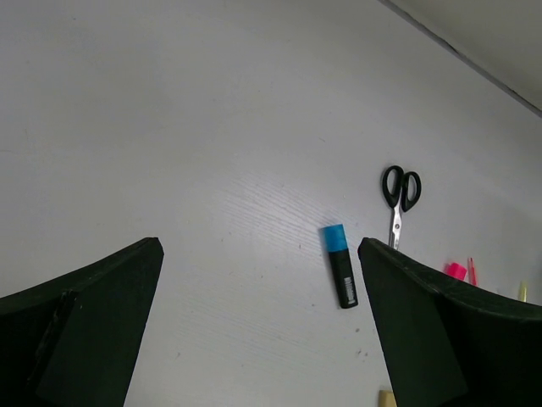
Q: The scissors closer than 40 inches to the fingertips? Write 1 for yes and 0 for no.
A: 1
